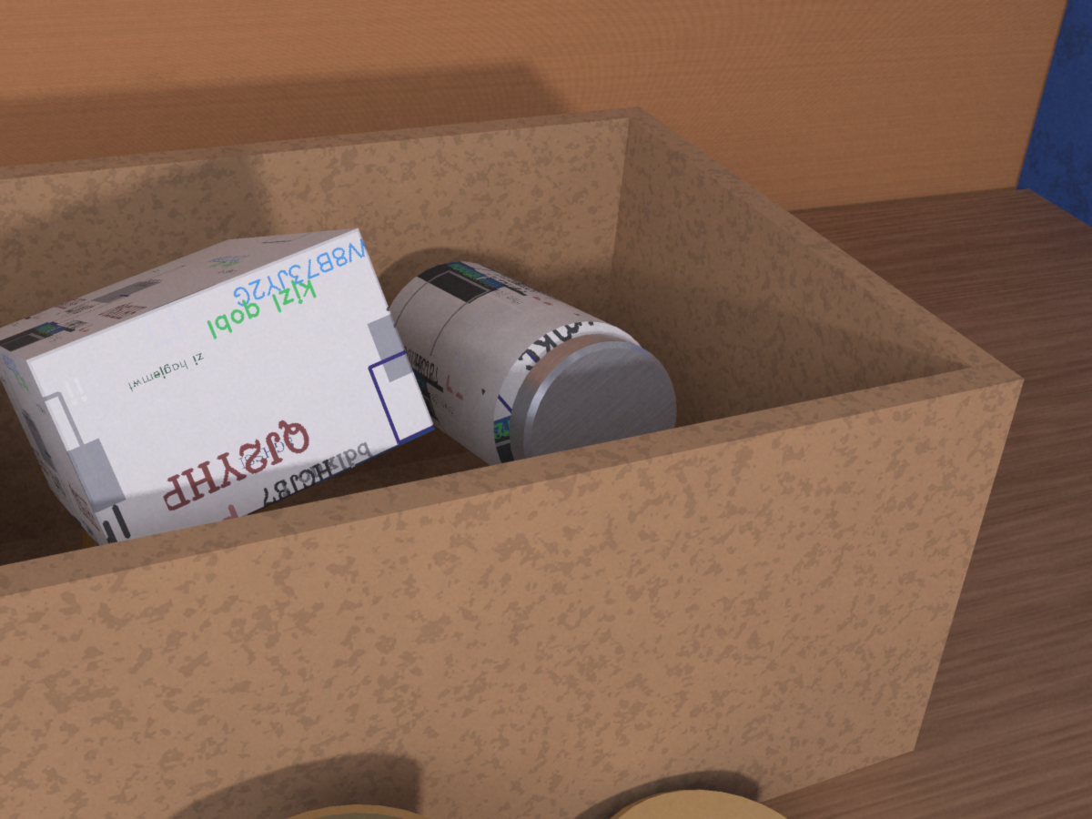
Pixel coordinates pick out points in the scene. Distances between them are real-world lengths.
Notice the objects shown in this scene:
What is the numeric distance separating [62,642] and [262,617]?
0.170 ft

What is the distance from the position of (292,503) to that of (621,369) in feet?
0.72

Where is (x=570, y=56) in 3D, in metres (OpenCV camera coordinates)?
(0.015, -0.217, 0.903)

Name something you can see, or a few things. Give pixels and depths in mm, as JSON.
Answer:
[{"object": "box", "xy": [213, 383], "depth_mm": 414}]

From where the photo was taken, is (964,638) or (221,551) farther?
(964,638)

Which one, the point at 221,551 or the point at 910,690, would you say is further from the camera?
the point at 910,690

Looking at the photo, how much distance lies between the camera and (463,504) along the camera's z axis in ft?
1.32

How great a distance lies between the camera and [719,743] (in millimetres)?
514

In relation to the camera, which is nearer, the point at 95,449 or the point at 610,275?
the point at 95,449

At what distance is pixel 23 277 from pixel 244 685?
24.9 cm

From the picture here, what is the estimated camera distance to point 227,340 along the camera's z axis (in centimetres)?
41.5

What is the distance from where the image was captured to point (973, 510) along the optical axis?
0.51 meters

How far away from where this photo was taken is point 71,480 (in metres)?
0.43

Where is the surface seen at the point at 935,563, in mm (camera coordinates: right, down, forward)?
(138, 55, 518)

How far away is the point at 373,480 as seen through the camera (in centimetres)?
69.6

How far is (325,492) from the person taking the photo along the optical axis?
0.68 metres

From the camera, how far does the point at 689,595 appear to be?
18.35 inches

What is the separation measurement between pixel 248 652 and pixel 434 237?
295mm
